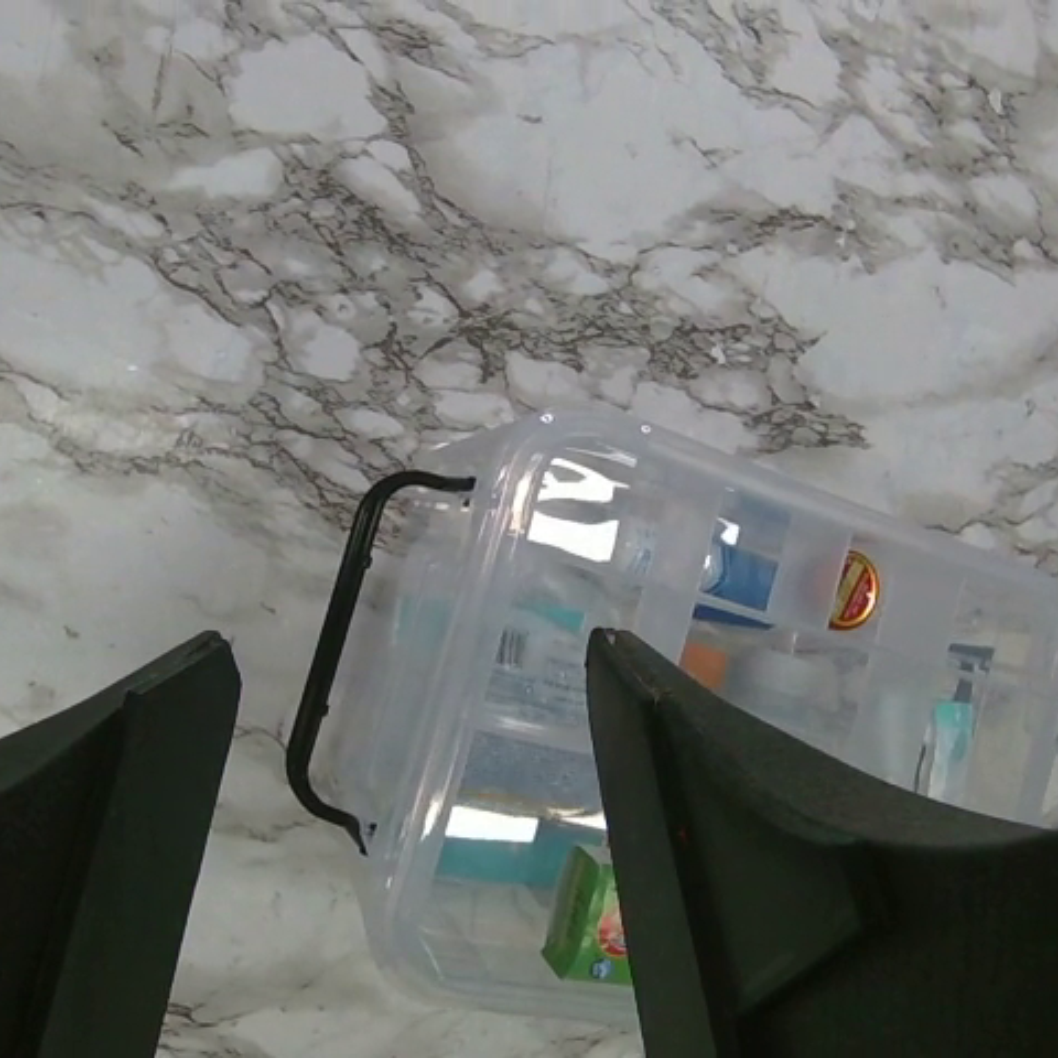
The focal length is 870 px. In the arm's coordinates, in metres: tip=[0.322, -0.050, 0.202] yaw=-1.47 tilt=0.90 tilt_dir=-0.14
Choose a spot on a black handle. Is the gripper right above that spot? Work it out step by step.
Black handle: at (342, 600)
Where the gripper would land: (287, 583)
Error right in the image ≈ 0.020 m
Error up in the image ≈ -0.006 m
Image right, in the arm's axes = (cos(yaw), sin(yaw)) = (cos(-1.47), sin(-1.47)) = (0.101, -0.995)
Image up, in the arm's axes = (-sin(yaw), cos(yaw)) = (0.995, 0.101)
Move = error right × image right + error up × image up = 0.020 × (0.101, -0.995) + (-0.006) × (0.995, 0.101) = (-0.004, -0.021) m
Goal = tip + move = (0.322, -0.050) + (-0.004, -0.021) = (0.318, -0.071) m
Length of the move = √((-0.004)² + (-0.021)²) = 0.021 m
Lined up (within 0.02 m)? 0.021 ≥ 0.02, so no
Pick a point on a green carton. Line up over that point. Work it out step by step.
Green carton: at (583, 948)
Where the gripper would land: (287, 583)
Error right in the image ≈ 0.065 m
Error up in the image ≈ -0.094 m
Image right, in the arm's axes = (cos(yaw), sin(yaw)) = (cos(-1.47), sin(-1.47)) = (0.101, -0.995)
Image up, in the arm's axes = (-sin(yaw), cos(yaw)) = (0.995, 0.101)
Move = error right × image right + error up × image up = 0.065 × (0.101, -0.995) + (-0.094) × (0.995, 0.101) = (-0.087, -0.074) m
Goal = tip + move = (0.322, -0.050) + (-0.087, -0.074) = (0.235, -0.124) m
Length of the move = √((-0.087)² + (-0.074)²) = 0.114 m
Lined up before moving (within 0.02 m)? 0.114 ≥ 0.02, so no
